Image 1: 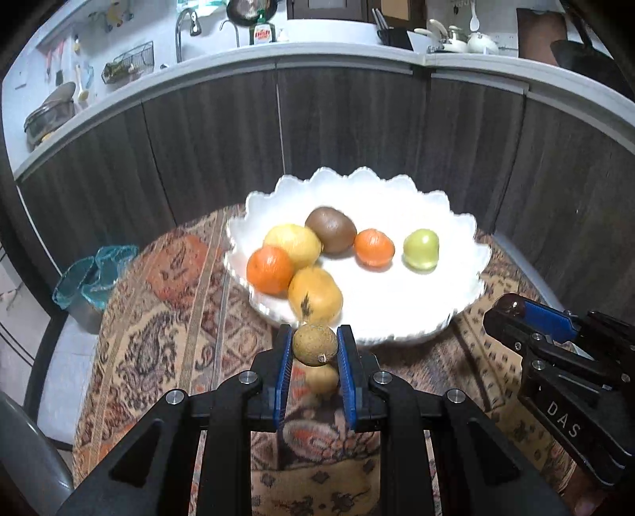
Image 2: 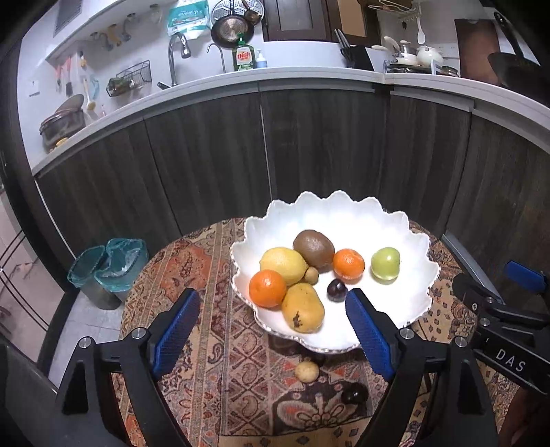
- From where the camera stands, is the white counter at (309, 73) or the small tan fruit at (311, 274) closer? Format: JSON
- {"answer": "small tan fruit"}
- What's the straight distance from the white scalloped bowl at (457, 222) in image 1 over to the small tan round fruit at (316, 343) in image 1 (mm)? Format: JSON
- {"answer_mm": 256}
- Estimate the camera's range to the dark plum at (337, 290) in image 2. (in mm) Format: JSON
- {"answer_mm": 257}
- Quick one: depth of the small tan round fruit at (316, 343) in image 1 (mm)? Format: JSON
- {"answer_mm": 110}
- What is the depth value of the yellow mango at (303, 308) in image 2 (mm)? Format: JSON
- {"answer_mm": 221}
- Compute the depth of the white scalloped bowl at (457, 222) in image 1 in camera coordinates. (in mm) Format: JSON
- {"answer_mm": 268}
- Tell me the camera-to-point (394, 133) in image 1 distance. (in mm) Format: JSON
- {"answer_mm": 653}
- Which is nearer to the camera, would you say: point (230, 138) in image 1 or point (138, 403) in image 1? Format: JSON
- {"answer": "point (138, 403) in image 1"}
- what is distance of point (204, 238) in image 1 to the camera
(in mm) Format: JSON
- {"answer_mm": 350}
